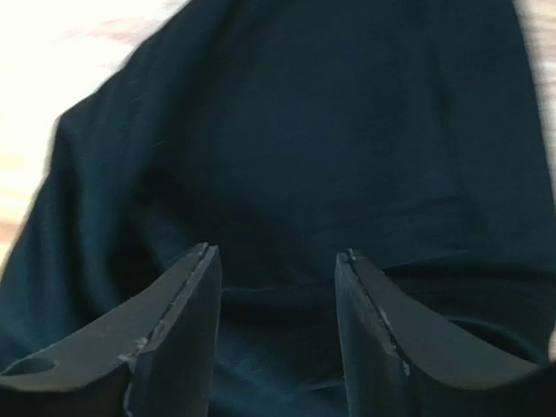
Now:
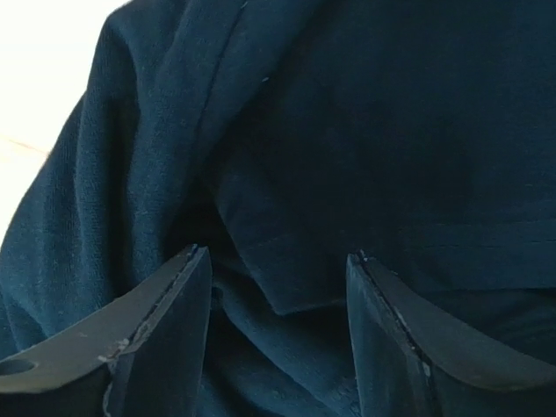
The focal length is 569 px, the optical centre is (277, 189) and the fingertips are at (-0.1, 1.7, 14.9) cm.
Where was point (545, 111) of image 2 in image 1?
[354, 141]
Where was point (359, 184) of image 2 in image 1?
[243, 210]
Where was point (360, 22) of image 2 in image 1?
[221, 102]
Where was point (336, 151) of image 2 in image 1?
[223, 189]
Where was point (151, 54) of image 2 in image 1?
[85, 137]
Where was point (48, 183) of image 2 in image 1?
[24, 234]
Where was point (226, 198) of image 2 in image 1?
[151, 231]
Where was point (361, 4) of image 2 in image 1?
[219, 91]
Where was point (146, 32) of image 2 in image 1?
[80, 124]
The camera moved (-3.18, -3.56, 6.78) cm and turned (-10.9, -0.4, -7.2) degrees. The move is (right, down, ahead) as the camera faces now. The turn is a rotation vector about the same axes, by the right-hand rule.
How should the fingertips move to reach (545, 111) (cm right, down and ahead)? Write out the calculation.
Same point in image 1: (354, 141)
Lens distortion: small
With the camera's turn undone = (354, 141) rotated by (10.9, 0.4, 7.2) degrees = (373, 40)
Disparity in x = 373 - 545 = -172 px
Pixels from centre = 373 - 277 = 96 px
Depth = (focal length · move right - pixels from centre · move ahead) / disparity = (569 · (-3.18) - 96 · 6.78) / (-172) = (-1809.42 - 650.88) / (-172) = -2460.3 / (-172) = 14.3 cm
Right of the camera = (x - centre x) · depth / focal length = (545 - 277) · 14.3 / 569 = 6.7 cm
Down from the camera = (y - centre y) · depth / focal length = (111 - 189) · 14.3 / 569 = -2.0 cm
Offset = (right, down, depth) - fingertips = (6.7, -2.0, 14.3) - (-0.1, 1.7, 14.9) = (6.8, -3.7, -0.6) cm
Between the fingers? no
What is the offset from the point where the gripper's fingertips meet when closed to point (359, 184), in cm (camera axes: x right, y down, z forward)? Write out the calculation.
Same point in image 1: (243, 210)
Lens distortion: small
With the camera's turn undone = (243, 210) rotated by (10.9, 0.4, 7.2) degrees = (251, 97)
Disparity in x = 251 - 359 = -108 px
Pixels from centre = 251 - 277 = -26 px
Depth = (focal length · move right - pixels from centre · move ahead) / disparity = (569 · (-3.18) - (-26) · 6.78) / (-108) = (-1809.42 - (-176.28)) / (-108) = -1633.14 / (-108) = 15.1 cm
Right of the camera = (x - centre x) · depth / focal length = (359 - 277) · 15.1 / 569 = 2.2 cm
Down from the camera = (y - centre y) · depth / focal length = (184 - 189) · 15.1 / 569 = -0.1 cm
Offset = (right, down, depth) - fingertips = (2.2, -0.1, 15.1) - (-0.1, 1.7, 14.9) = (2.3, -1.8, 0.2) cm
Between the fingers? no
